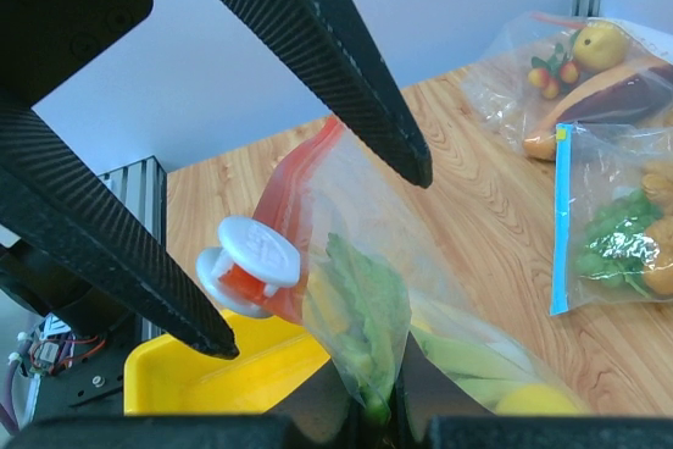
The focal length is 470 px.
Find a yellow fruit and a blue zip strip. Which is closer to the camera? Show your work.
Yellow fruit: pixel (600, 49), depth ≈ 56.2 cm
Blue zip strip: pixel (559, 305), depth ≈ 39.6 cm
Depths: 39.6 < 56.2
Closer: blue zip strip
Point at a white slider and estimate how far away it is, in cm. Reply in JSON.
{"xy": [252, 245], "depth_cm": 7.0}
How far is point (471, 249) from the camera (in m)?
0.48
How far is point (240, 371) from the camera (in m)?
0.44
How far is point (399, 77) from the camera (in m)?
0.74
